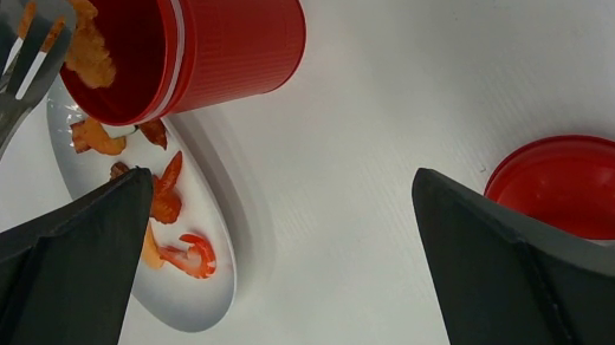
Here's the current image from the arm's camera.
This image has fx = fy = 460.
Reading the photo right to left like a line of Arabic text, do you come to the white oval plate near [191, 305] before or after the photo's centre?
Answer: After
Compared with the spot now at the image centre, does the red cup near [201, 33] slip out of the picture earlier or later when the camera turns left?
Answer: Later
